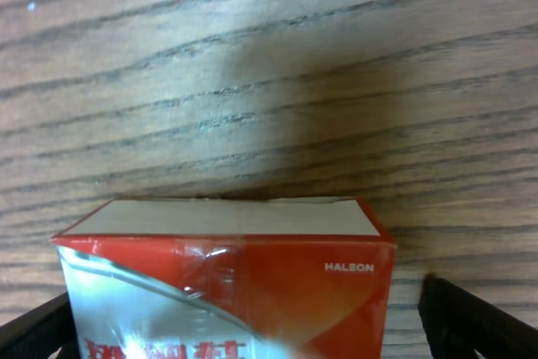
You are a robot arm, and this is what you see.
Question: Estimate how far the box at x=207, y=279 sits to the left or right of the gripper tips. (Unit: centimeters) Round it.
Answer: Estimate: 1 cm to the left.

